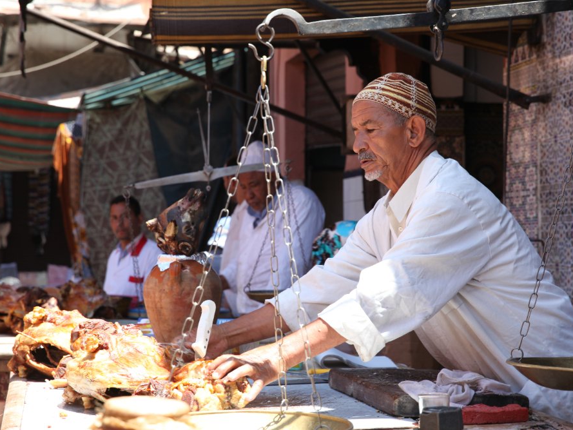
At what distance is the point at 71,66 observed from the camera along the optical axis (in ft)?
33.1

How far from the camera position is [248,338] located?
2.89m

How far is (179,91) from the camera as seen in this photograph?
8.64 metres

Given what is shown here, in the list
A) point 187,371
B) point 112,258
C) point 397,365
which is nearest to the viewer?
point 187,371

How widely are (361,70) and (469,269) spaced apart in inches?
137

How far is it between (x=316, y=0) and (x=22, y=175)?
30.0 ft

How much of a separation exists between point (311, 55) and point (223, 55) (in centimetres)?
130

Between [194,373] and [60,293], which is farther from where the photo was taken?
[60,293]

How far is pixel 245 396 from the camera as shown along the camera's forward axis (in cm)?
237

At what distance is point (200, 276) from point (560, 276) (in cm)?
206

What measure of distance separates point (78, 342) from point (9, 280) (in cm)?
499

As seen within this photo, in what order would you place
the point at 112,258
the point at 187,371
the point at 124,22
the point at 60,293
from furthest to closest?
the point at 124,22
the point at 112,258
the point at 60,293
the point at 187,371

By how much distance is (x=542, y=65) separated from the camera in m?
4.35

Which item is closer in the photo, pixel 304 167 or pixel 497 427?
pixel 497 427

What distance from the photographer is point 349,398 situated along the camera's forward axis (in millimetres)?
2737

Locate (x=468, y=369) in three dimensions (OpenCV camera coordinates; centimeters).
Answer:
(65, 56, 281)

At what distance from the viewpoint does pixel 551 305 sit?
269cm

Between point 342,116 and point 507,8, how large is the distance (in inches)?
129

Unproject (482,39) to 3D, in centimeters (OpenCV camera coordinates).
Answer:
(114, -102, 457)

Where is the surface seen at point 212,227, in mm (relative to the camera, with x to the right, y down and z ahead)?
(-808, 133, 8520)

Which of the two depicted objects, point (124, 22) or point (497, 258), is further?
point (124, 22)

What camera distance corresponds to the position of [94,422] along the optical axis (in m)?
1.58

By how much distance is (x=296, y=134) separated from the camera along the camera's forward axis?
26.4ft
